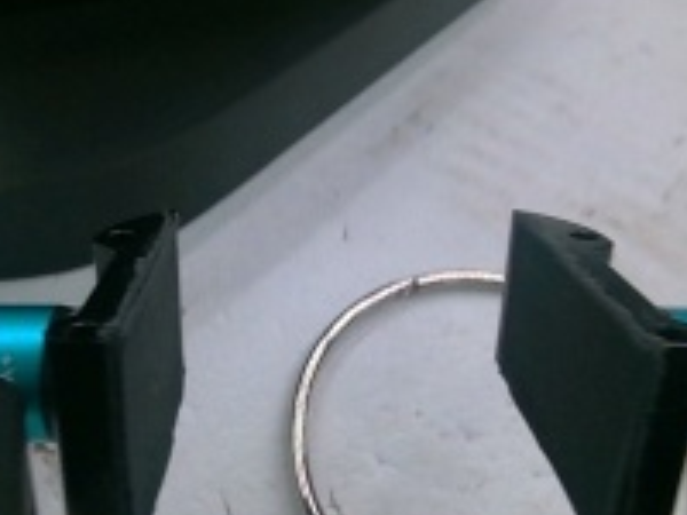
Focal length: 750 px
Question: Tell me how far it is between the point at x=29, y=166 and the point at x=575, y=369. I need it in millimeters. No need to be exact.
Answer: 146 millimeters

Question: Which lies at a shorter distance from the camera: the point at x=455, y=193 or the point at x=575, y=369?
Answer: The point at x=575, y=369 is in front.

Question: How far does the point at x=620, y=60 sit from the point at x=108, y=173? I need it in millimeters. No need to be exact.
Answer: It's about 178 millimeters.

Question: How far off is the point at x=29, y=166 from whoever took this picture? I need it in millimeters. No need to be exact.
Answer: The depth is 184 millimeters.

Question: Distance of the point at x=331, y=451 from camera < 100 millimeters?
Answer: No.

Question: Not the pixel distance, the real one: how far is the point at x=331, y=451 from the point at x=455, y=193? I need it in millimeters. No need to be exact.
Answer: Close to 82 millimeters.

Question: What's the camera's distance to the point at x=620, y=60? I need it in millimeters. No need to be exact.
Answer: 252 millimeters, roughly.

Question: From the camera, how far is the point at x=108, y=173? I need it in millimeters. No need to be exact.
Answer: Roughly 151 millimeters from the viewpoint.

